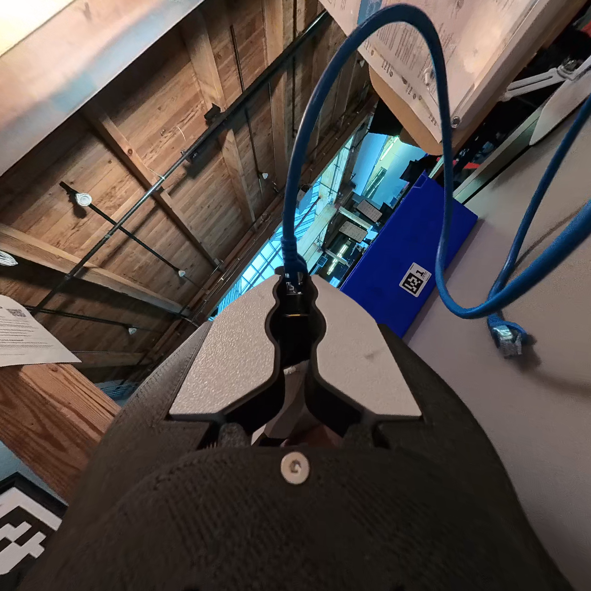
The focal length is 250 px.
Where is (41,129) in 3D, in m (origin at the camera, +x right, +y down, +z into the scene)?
(-1.199, -0.783, 1.172)

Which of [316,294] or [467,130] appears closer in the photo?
[316,294]

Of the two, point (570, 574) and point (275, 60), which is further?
point (275, 60)

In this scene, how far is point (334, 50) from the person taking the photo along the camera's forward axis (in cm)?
463.6

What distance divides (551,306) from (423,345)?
0.420 ft

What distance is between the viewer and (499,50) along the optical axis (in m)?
0.268

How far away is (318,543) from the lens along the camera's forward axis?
41 mm

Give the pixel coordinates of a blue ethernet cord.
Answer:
(332, 80)

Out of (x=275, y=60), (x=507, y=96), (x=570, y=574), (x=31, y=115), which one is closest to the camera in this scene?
(x=570, y=574)

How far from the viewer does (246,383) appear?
0.234 ft

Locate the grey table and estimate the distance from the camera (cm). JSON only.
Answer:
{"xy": [528, 431], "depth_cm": 11.4}

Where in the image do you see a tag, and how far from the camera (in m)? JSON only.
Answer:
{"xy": [416, 280], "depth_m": 0.337}

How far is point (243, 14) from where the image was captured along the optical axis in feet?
9.245

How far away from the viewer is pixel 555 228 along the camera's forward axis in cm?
18.8

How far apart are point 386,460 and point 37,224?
339.3cm

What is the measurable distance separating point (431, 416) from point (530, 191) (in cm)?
32.7

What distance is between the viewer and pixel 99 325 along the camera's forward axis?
374.2 cm

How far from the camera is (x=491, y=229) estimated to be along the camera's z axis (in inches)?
11.53

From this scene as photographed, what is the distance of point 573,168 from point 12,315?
148.2 centimetres

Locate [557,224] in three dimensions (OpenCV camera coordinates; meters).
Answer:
(0.199, -0.054, 0.189)
